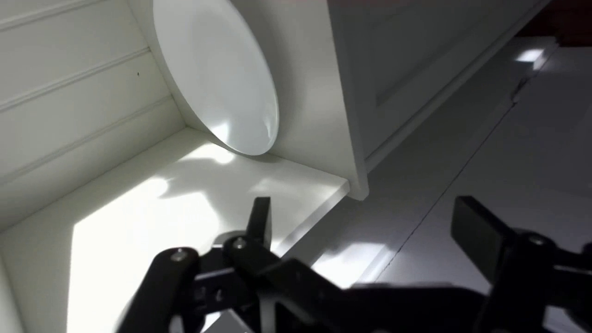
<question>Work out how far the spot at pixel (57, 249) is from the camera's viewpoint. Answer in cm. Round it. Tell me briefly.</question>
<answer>The depth of the spot at pixel (57, 249) is 31 cm.</answer>
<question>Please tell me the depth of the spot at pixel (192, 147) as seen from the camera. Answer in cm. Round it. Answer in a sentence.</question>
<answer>From the lens, the spot at pixel (192, 147) is about 42 cm away.</answer>
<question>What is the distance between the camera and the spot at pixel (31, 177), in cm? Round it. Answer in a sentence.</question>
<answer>The estimated depth of the spot at pixel (31, 177) from the camera is 37 cm.</answer>
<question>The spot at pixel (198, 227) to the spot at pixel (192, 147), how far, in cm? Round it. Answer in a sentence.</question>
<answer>In the real scene, the spot at pixel (198, 227) and the spot at pixel (192, 147) are separated by 16 cm, point to point.</answer>
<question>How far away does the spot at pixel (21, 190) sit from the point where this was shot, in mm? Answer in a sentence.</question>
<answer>The distance from the camera to the spot at pixel (21, 190) is 369 mm.</answer>
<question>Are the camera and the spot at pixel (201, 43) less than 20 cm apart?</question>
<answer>no</answer>
